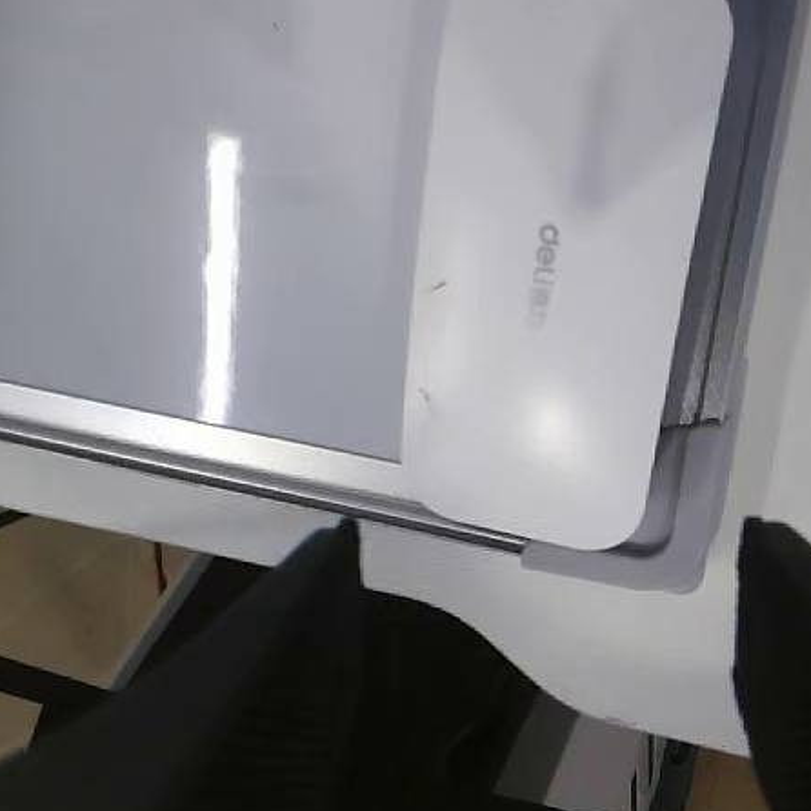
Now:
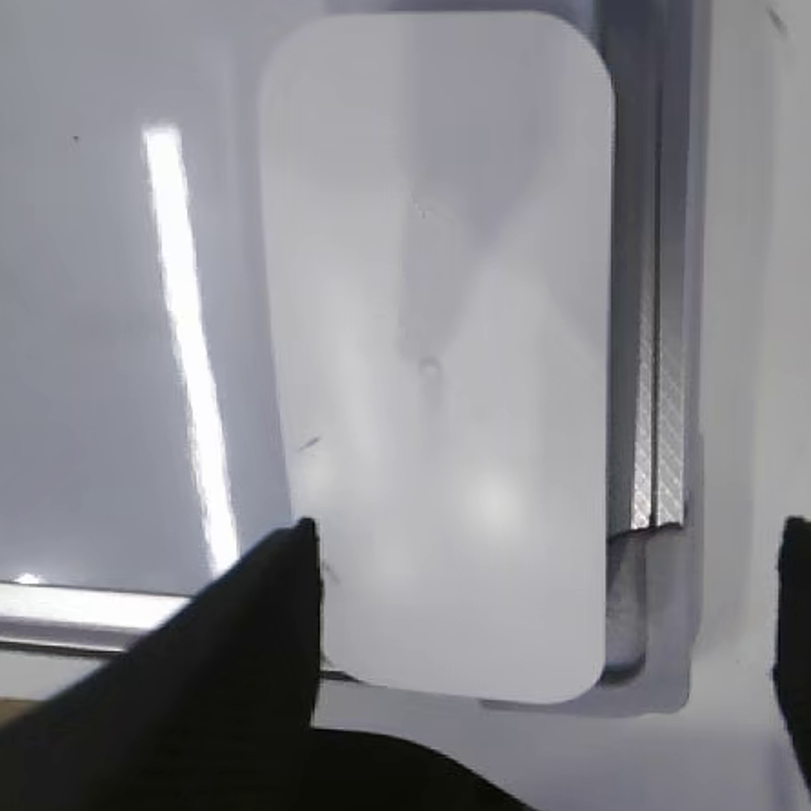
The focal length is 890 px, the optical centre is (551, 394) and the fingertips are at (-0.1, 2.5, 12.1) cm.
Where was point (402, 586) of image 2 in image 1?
[482, 435]
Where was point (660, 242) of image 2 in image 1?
[741, 193]
